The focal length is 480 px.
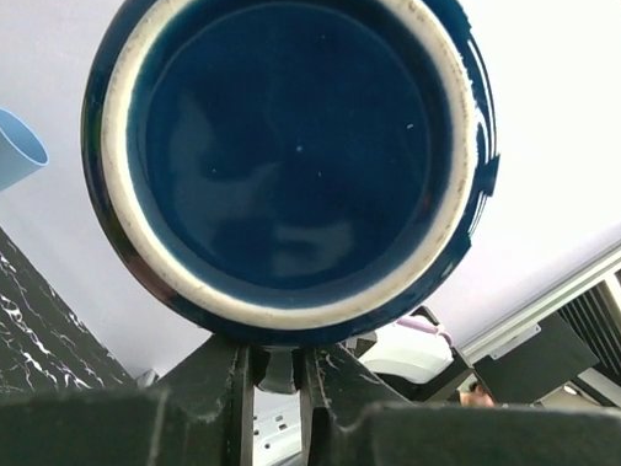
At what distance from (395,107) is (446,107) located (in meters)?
0.01

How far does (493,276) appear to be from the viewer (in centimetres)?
84.4

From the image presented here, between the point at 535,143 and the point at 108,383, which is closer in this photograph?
the point at 108,383

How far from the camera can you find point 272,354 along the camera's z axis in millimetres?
113

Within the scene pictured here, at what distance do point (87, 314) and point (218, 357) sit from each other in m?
0.71

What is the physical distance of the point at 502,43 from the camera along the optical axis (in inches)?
29.88

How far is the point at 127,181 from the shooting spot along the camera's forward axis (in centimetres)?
9.6

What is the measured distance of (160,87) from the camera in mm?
99

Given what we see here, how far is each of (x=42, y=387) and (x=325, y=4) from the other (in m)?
0.59

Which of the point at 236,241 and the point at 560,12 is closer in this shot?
the point at 236,241

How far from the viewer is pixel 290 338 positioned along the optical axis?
102 mm

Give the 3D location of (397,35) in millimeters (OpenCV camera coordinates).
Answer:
(17, -39, 96)

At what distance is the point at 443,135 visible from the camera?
0.10 m

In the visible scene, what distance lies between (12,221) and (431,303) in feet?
2.24

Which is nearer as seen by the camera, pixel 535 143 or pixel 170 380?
pixel 170 380

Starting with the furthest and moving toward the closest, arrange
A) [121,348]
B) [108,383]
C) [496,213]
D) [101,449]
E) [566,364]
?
[566,364] → [496,213] → [121,348] → [108,383] → [101,449]

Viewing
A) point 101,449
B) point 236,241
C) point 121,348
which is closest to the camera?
point 101,449

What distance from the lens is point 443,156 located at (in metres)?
0.10

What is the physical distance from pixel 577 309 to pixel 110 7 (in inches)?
163.93

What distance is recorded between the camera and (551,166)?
81.4 centimetres

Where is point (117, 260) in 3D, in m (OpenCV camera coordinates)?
(-0.308, 0.043, 0.747)

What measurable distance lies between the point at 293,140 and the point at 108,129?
0.04m

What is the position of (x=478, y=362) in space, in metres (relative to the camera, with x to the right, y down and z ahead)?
(0.344, 0.265, 0.985)
